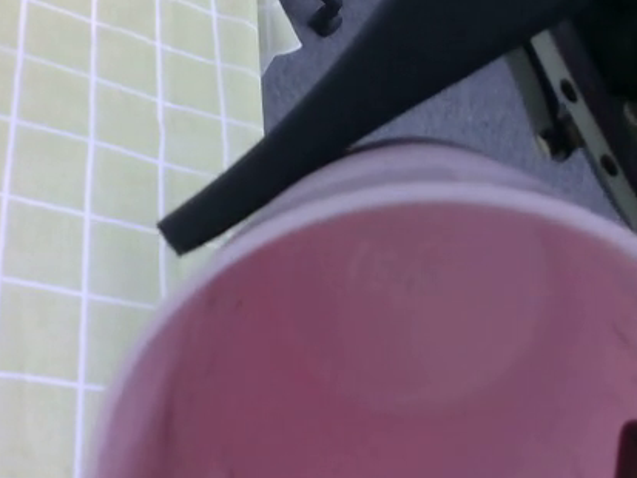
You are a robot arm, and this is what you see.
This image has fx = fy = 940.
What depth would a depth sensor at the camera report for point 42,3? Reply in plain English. Point 42,3 sits 58.1 cm from the camera.
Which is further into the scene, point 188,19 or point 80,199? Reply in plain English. When point 188,19 and point 80,199 are compared by camera distance, the farther is point 188,19.
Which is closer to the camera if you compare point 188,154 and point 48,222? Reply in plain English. Point 188,154 and point 48,222 differ in depth, and the closer of them is point 48,222.
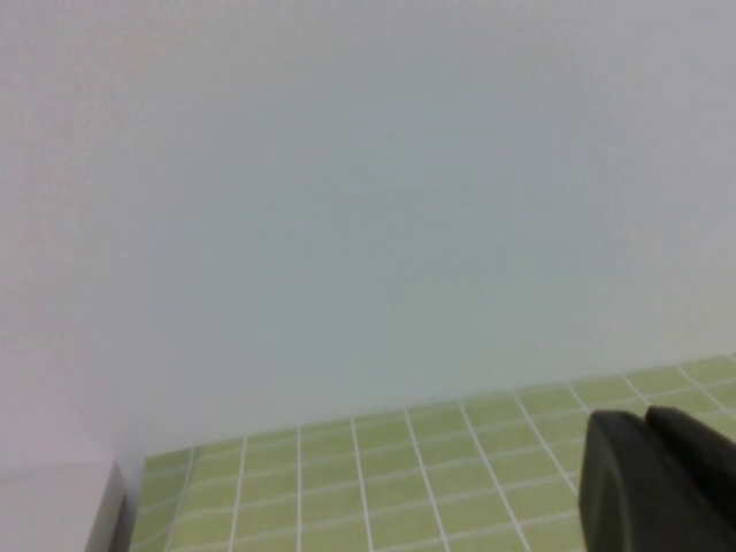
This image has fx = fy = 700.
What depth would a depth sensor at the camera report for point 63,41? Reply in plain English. Point 63,41 sits 44.7 cm from the camera.
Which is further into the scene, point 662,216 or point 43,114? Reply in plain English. When point 662,216 and point 43,114 are compared by camera distance, the farther is point 662,216.
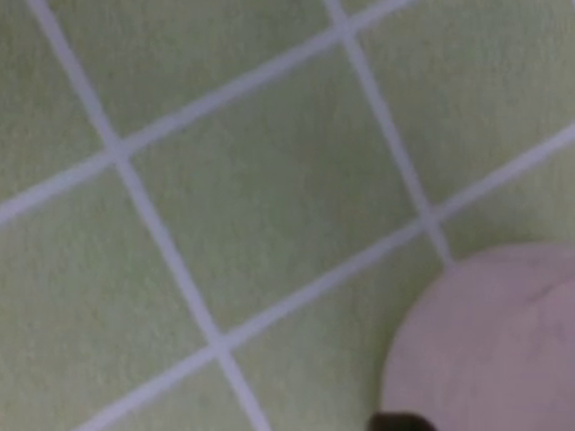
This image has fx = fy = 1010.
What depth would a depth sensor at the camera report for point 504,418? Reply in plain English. Point 504,418 sits 16.5 cm from the camera.
